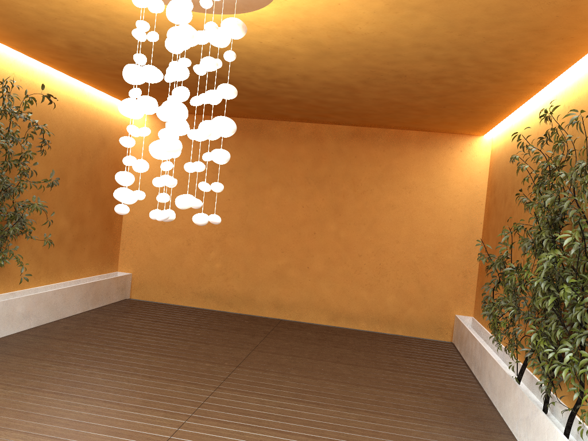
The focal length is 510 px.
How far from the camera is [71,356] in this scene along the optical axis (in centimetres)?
493

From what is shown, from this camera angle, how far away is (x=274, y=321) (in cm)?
744

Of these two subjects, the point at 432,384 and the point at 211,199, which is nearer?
the point at 432,384

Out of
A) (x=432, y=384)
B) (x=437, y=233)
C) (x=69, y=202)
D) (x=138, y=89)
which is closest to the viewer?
(x=138, y=89)

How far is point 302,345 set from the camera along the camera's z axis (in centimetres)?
623

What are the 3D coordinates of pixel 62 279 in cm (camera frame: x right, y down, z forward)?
(-305, 78, 672)

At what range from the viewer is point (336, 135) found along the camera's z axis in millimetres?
7629

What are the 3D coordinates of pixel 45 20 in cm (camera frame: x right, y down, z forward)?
(-207, -167, 424)

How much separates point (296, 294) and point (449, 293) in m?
2.24

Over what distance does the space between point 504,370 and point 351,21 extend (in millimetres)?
3284

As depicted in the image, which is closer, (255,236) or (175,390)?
(175,390)

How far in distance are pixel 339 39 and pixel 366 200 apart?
3812mm

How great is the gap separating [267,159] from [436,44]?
421 cm

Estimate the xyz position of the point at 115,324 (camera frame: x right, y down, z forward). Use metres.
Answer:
(-2.23, 1.29, 6.36)

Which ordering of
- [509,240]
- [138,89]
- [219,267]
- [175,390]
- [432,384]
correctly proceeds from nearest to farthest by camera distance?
[138,89] < [175,390] < [432,384] < [509,240] < [219,267]

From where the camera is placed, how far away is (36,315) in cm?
587

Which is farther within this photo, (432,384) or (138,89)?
(432,384)

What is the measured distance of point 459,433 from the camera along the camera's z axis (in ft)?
13.2

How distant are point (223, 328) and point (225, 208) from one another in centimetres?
199

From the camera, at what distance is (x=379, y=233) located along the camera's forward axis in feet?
24.7

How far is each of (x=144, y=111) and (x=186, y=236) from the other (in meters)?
5.28

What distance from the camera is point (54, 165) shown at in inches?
248

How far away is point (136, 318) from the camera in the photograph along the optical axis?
22.2 feet
